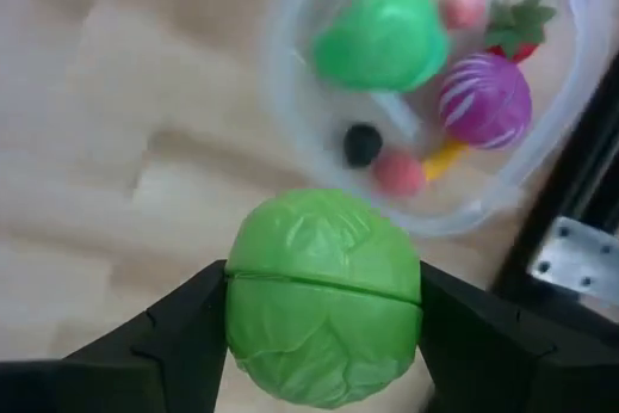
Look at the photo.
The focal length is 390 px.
A vertical line starts at the photo's centre and slides sideways. To cross the tupperware before reaching a side edge, which way should it slide, left or right? -> Right.
If the green toy cabbage started tipping sideways toward the tupperware, which side of the green toy cabbage, right or left as the camera sees it, would need a brace? -> Right.
Sorting objects by depth in ascending order, with depth measured from the camera, which comes first, the green toy cabbage or the tupperware? -> The green toy cabbage.
